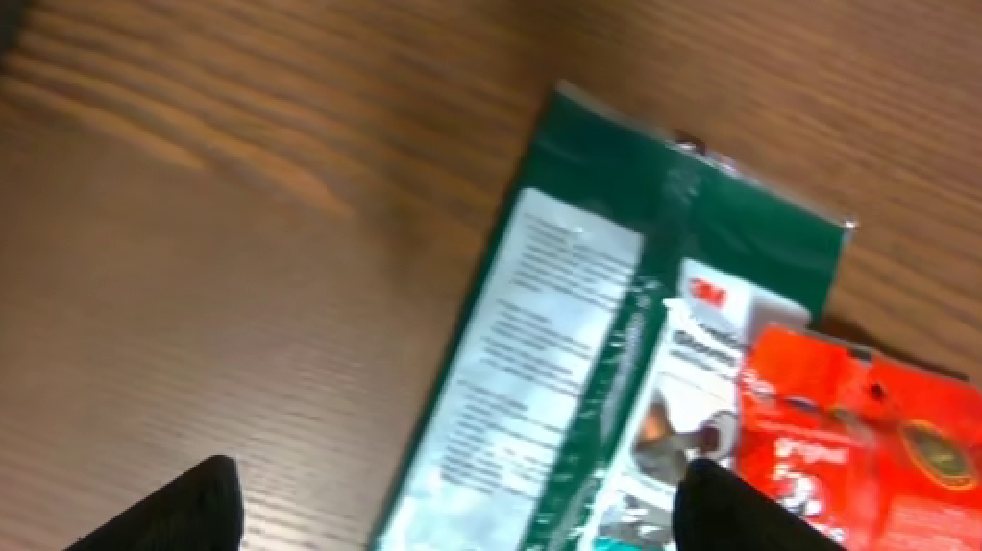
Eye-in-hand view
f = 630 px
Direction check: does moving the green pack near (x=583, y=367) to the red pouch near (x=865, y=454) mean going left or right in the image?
right
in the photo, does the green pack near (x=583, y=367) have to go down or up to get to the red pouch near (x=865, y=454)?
down
